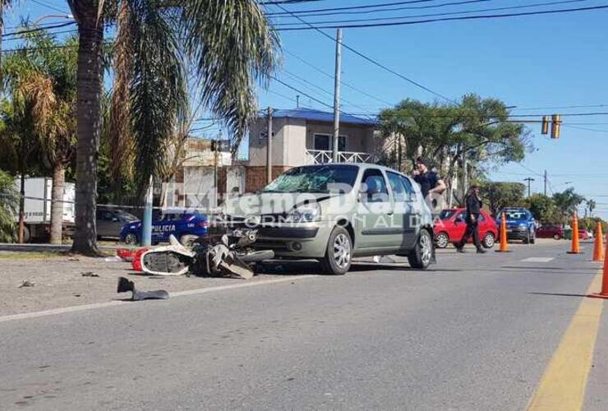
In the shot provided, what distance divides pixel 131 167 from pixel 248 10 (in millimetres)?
4475

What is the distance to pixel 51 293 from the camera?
313 inches

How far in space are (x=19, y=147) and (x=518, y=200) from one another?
53.8 metres

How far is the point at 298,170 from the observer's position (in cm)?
1134

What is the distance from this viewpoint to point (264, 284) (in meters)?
9.35

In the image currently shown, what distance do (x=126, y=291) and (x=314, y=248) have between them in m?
3.01

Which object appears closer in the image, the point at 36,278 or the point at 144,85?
the point at 36,278

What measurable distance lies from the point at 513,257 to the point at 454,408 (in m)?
13.6

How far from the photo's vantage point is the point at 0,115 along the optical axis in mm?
24422

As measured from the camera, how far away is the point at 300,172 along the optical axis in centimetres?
1124

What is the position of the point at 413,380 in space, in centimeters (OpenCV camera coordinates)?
(77, 123, 473)

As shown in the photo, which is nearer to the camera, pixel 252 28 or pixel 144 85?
pixel 252 28

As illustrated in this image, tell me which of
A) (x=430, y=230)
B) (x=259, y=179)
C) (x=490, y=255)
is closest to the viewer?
(x=430, y=230)

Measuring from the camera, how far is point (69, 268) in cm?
1026

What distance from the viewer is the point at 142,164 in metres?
13.5

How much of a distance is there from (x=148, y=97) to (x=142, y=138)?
0.83 meters

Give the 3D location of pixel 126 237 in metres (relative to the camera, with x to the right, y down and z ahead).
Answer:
(-6.22, 1.14, 23.59)

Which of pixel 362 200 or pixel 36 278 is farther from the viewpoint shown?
pixel 362 200

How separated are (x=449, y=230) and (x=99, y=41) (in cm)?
1645

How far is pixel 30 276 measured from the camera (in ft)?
30.3

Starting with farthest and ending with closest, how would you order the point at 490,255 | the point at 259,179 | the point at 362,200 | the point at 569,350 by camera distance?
the point at 259,179 → the point at 490,255 → the point at 362,200 → the point at 569,350

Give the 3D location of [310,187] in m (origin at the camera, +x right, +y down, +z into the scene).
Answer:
(0.10, -0.29, 10.65)

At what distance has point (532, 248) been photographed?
25000mm
